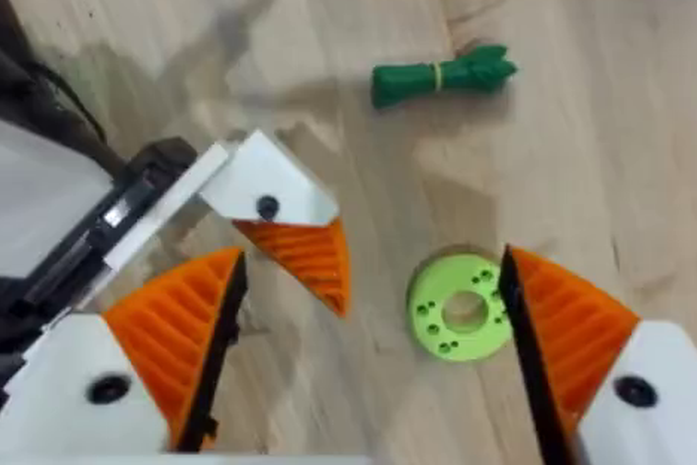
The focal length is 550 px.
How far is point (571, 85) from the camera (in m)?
0.434
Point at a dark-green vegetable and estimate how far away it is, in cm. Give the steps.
Pixel: (444, 76)
Opposite edges: (371, 86), (514, 65)
Span in pixels = sqrt((514 - 371)^2 + (86 - 65)^2) = 145 px
Real span: about 10.7 cm
Depth = focal length * real span / span in pixels = 550 * 10.7 / 145 = 40.6 cm
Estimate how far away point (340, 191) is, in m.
0.447
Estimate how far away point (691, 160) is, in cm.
44.9
